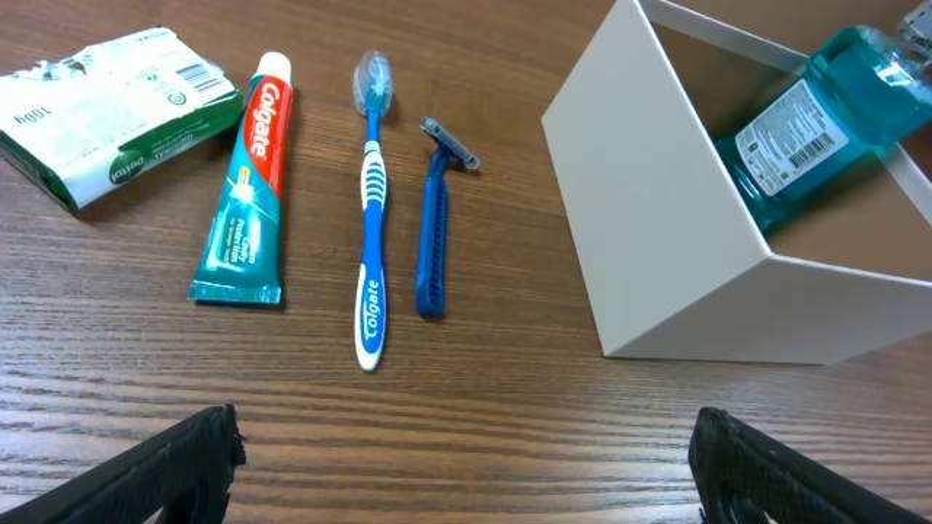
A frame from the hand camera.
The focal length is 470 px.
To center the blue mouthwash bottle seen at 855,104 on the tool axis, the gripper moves 9.1 inches to the right and 1.4 inches up.
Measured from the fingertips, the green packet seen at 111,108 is 7.8 inches away.
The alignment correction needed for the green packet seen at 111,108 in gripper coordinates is 5.7 inches to the left and 1.8 inches up.
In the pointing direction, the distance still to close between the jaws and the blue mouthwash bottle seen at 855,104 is 8.7 inches.
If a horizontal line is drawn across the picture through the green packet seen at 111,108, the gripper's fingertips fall below it.
